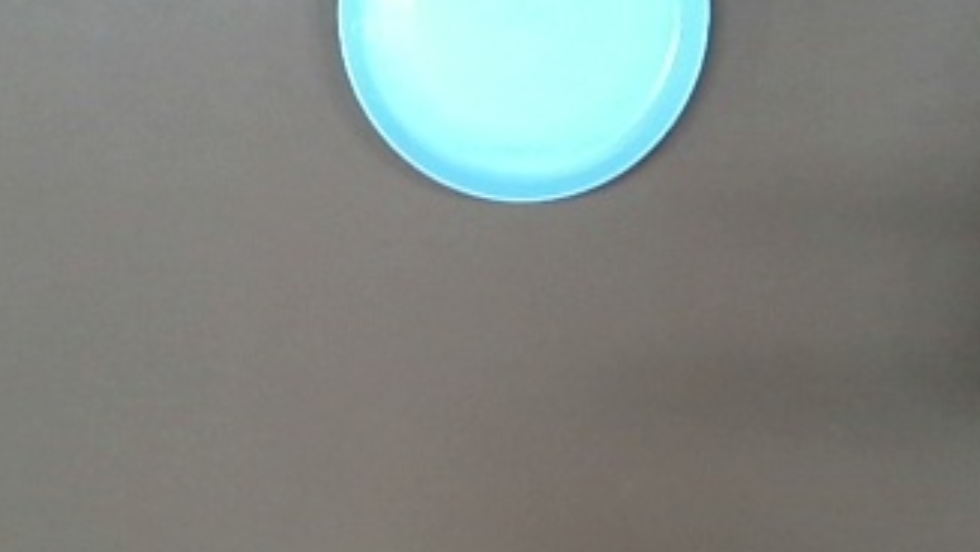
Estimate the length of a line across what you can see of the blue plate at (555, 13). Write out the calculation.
Physical size ≈ 18.5 cm
Opposite edges: (340, 13), (708, 13)
Size in the image = 708 - 340 = 368 px
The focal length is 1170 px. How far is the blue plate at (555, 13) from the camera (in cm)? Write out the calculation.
Distance = focal length · physical size / size in the image = 1170 · 18.5 / 368 = 58.8 cm
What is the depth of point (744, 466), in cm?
64.2
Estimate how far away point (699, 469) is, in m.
0.64
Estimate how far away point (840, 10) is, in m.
0.59
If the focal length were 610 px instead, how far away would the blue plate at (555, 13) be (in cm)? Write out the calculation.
Distance = focal length · physical size / size in the image = 610 · 18.5 / 368 = 30.7 cm
